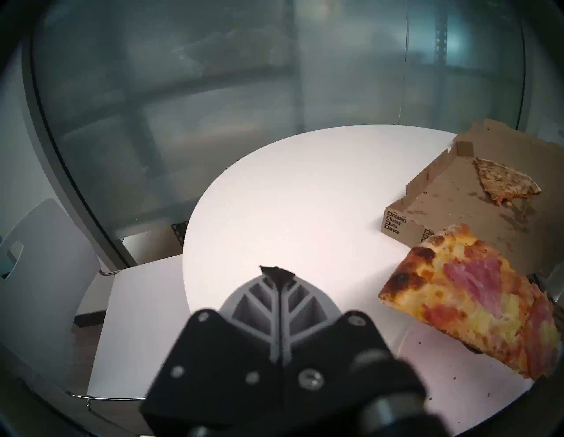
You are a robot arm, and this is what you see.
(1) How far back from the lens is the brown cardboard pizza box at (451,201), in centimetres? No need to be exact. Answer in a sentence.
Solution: In this image, the depth of the brown cardboard pizza box at (451,201) is roughly 37 centimetres.
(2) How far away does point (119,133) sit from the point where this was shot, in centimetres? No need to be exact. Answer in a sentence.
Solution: Relative to the camera, point (119,133) sits at a depth of 66 centimetres.
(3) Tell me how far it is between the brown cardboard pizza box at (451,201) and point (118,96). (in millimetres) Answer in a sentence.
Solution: Measured in 3D, the distance from the brown cardboard pizza box at (451,201) to point (118,96) is 947 millimetres.
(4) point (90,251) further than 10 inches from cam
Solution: yes
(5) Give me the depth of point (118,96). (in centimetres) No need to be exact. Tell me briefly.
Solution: Point (118,96) sits 59 centimetres from the camera.
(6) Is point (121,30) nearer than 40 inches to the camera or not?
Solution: yes
